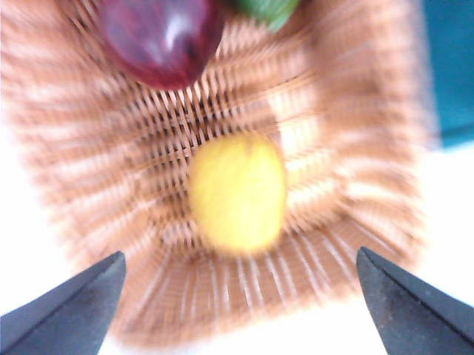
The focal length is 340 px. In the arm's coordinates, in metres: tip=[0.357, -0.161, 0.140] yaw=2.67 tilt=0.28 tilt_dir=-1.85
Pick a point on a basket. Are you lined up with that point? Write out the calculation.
Basket: pixel (348, 149)
Spot straight below the gripper: (250, 223)
Error right in the image ≈ 0.057 m
Error up in the image ≈ 0.039 m
Image right, in the arm's axes = (cos(yaw), sin(yaw)) = (cos(2.67), sin(2.67)) = (-0.891, 0.454)
Image up, in the arm's axes = (-sin(yaw), cos(yaw)) = (-0.454, -0.891)
Move = error right * image right + error up * image up = 0.057 * (-0.891, 0.454) + 0.039 * (-0.454, -0.891) = (-0.068, -0.009) m
New position = tip + move = (0.357, -0.161) + (-0.068, -0.009) = (0.289, -0.170) m
Distance to move = sqrt((-0.068)^2 + (-0.009)^2) = 0.069 m
Lined up (within 0.02 m)? 0.069 >= 0.02, so no
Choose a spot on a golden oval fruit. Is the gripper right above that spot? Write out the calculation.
Golden oval fruit: pixel (237, 193)
Spot straight below the gripper: (250, 223)
Error right in the image ≈ -0.006 m
Error up in the image ≈ 0.017 m
Image right, in the arm's axes = (cos(yaw), sin(yaw)) = (cos(2.67), sin(2.67)) = (-0.891, 0.454)
Image up, in the arm's axes = (-sin(yaw), cos(yaw)) = (-0.454, -0.891)
Move = error right * image right + error up * image up = -0.006 * (-0.891, 0.454) + 0.017 * (-0.454, -0.891) = (-0.002, -0.018) m
New position = tip + move = (0.357, -0.161) + (-0.002, -0.018) = (0.355, -0.179) m
Distance to move = sqrt((-0.002)^2 + (-0.018)^2) = 0.018 m
Lined up (within 0.02 m)? 0.018 < 0.02, so yes
